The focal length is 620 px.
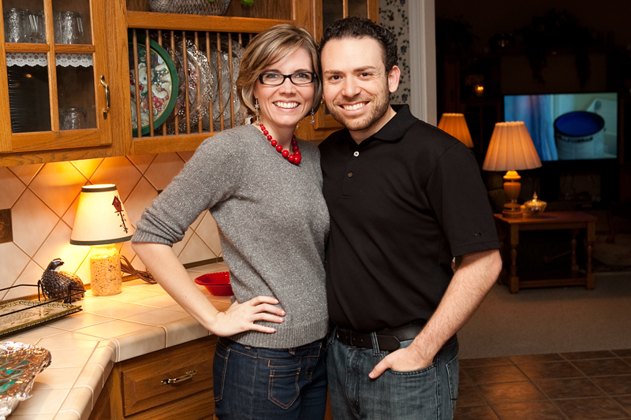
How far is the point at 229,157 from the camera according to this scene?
1.48m

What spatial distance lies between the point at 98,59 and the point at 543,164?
8105 mm

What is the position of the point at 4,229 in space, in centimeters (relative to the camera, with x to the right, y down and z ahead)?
(-107, 7, 212)

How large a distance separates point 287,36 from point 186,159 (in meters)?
1.17

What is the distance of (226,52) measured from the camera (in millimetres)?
2299

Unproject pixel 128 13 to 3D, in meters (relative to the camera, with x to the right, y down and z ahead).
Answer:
(-0.59, -0.62, 1.93)

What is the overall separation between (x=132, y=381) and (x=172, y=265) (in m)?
0.47

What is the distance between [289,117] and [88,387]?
0.81 metres

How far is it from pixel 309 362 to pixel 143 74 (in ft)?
3.74

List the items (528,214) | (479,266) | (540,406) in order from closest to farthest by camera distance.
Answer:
(479,266), (540,406), (528,214)

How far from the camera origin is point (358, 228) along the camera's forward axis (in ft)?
5.12

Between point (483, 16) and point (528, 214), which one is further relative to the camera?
point (483, 16)

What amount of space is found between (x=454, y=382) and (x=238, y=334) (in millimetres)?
565

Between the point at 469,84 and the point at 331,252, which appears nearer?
the point at 331,252

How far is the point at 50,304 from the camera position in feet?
6.66

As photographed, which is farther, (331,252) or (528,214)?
(528,214)

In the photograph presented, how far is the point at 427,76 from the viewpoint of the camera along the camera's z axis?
313 cm

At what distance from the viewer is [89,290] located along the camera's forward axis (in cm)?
231

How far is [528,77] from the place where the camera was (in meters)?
8.79

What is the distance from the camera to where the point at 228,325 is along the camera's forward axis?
1.56 metres

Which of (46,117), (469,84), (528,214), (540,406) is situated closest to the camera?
(46,117)

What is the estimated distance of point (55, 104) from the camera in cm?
181

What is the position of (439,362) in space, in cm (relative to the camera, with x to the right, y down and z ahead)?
(31, 38, 154)
